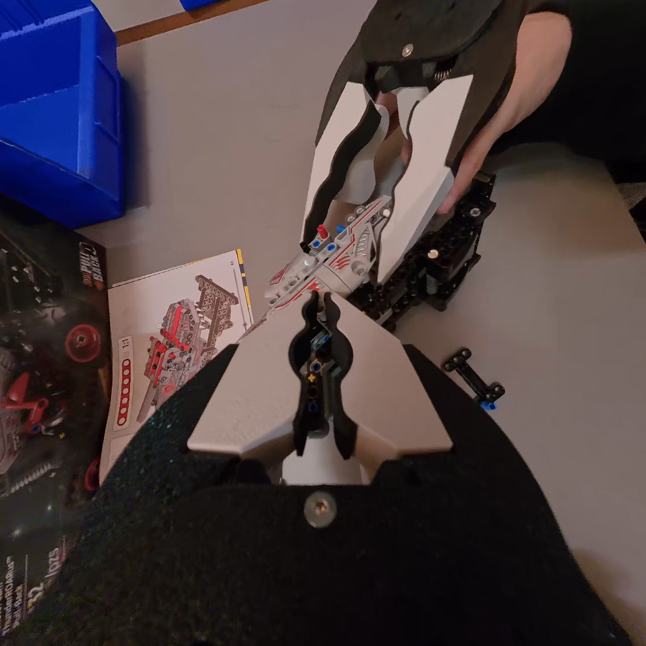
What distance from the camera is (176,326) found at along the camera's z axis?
236 mm

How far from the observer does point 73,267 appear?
22.2cm

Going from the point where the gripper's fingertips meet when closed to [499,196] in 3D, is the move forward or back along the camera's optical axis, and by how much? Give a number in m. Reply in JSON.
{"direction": "forward", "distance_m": 0.074}

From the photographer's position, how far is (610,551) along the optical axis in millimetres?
169

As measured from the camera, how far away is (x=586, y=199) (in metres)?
0.217

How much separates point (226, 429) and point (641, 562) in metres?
0.268

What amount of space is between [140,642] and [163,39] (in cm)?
48.9

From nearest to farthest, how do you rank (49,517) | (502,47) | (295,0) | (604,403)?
1. (502,47)
2. (49,517)
3. (604,403)
4. (295,0)

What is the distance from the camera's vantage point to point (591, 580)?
0.167m

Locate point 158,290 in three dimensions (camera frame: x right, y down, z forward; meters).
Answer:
(-0.149, -0.029, 0.245)

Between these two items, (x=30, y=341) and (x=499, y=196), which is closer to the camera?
(x=30, y=341)

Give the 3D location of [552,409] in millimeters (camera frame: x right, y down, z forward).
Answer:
(160, 60, 189)

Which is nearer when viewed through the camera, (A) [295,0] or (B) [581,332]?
(B) [581,332]

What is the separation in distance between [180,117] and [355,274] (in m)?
0.287

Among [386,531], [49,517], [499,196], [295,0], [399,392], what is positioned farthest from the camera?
[295,0]

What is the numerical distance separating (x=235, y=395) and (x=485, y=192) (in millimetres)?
159

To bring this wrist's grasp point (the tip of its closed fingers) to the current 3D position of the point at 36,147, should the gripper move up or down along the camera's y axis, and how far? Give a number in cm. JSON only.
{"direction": "up", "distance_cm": 17.8}

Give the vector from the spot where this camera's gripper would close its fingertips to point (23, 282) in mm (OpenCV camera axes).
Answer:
(-201, -12, 29)

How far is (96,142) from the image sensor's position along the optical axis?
22.8 cm

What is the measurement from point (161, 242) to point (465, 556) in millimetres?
299

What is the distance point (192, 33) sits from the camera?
30.9 centimetres

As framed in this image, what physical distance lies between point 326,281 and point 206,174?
202mm

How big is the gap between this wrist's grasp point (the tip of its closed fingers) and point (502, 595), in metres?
0.128

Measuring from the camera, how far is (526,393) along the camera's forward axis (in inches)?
7.60

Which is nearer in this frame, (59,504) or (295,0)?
(59,504)

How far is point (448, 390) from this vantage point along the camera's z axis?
0.079 metres

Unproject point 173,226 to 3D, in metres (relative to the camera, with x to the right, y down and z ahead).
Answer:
(-0.143, -0.092, 0.258)
